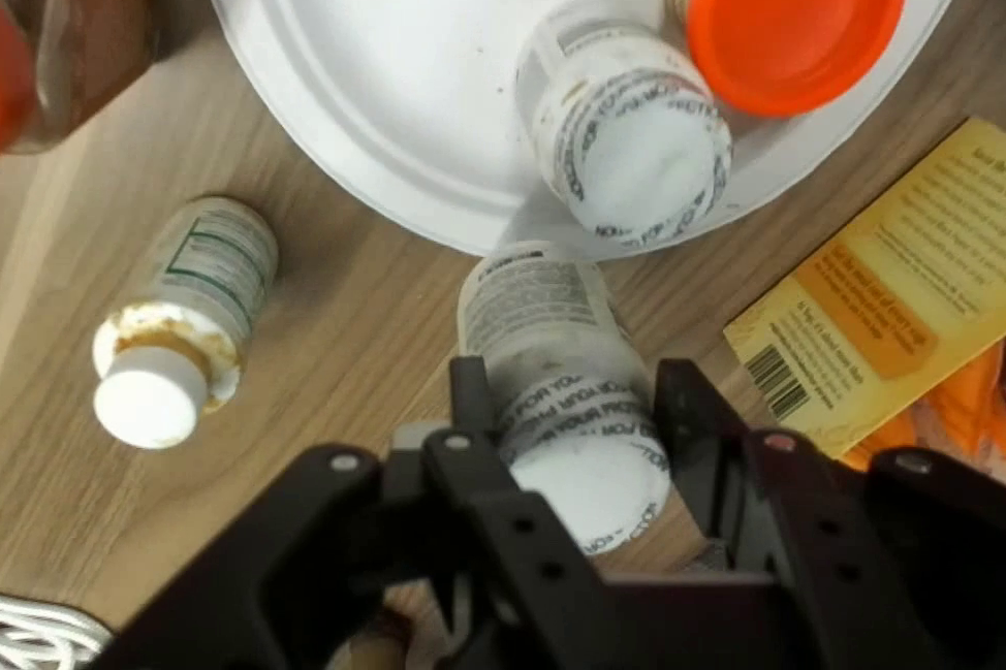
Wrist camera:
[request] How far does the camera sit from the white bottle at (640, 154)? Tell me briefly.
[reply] Close to 17.4 centimetres.
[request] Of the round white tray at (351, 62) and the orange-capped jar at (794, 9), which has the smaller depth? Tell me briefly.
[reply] The orange-capped jar, by the look of it.
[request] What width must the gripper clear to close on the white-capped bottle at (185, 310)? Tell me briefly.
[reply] Just about 3.5 centimetres.
